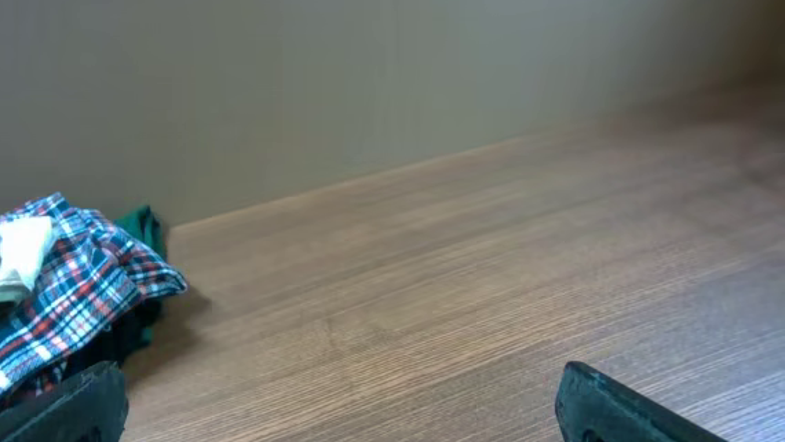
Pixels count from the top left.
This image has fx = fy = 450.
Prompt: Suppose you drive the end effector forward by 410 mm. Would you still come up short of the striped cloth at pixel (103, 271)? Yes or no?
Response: No.

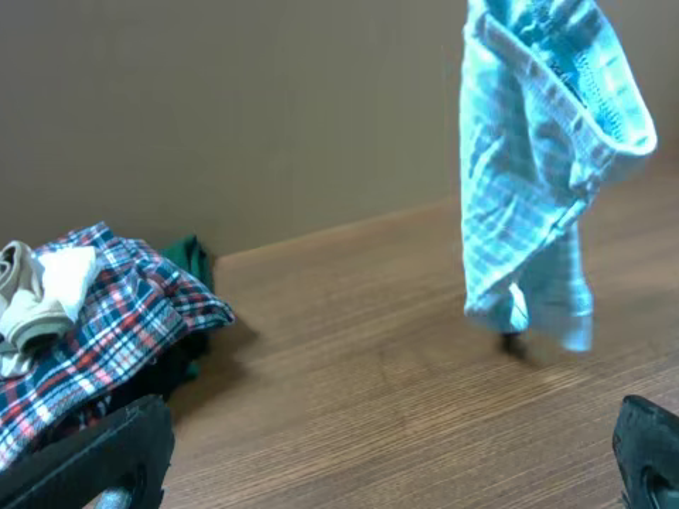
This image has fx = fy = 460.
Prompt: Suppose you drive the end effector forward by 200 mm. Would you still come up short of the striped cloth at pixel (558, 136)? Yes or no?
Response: No.

